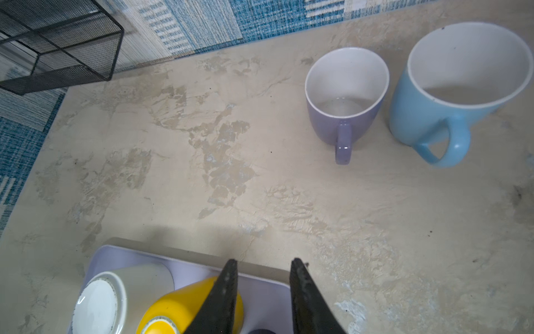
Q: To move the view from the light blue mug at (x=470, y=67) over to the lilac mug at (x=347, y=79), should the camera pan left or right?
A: left
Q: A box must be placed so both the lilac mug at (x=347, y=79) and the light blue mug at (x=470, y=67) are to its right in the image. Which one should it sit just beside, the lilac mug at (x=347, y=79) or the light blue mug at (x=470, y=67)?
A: the lilac mug
